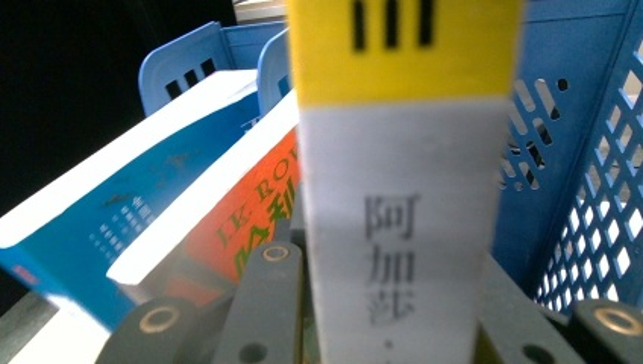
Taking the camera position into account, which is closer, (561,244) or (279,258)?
(279,258)

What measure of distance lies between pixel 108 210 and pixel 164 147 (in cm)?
4.1

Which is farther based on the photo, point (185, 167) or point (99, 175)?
point (185, 167)

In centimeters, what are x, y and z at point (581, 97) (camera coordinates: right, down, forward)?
(15.2, -4.8, 19.0)

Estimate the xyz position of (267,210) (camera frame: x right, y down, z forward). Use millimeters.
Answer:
(-23, 13, 144)

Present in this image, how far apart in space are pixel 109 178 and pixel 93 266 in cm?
4.0

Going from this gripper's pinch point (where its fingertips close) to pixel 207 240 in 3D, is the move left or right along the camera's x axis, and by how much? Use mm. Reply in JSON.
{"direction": "left", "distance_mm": 50}

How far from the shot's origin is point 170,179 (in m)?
0.178

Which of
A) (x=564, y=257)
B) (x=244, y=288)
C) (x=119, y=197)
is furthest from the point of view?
(x=564, y=257)

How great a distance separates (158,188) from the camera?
17.2cm

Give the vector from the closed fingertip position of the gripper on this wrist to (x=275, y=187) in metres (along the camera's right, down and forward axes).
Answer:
(-0.029, -0.004, 0.036)

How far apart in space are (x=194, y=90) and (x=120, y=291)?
0.442 ft

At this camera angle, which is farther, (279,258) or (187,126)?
(187,126)

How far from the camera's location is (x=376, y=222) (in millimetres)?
41

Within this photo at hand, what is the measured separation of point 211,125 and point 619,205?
211mm

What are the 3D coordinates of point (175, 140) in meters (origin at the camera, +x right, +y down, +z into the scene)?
(-0.078, -0.022, 0.176)

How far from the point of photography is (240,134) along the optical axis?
0.678ft

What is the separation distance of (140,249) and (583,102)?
0.238 m

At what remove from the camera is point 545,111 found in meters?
0.204

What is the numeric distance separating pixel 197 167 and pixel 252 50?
0.378 feet

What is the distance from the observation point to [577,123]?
198mm

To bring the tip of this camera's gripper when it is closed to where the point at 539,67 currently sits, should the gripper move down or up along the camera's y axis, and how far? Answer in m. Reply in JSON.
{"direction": "up", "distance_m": 0.073}

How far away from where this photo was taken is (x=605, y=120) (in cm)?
17.4

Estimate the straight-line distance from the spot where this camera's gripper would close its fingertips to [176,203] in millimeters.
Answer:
65

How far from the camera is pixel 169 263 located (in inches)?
4.11

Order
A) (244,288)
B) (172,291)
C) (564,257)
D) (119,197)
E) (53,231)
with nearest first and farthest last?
(244,288) < (172,291) < (53,231) < (119,197) < (564,257)

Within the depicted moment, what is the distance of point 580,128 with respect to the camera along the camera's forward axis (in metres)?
0.199
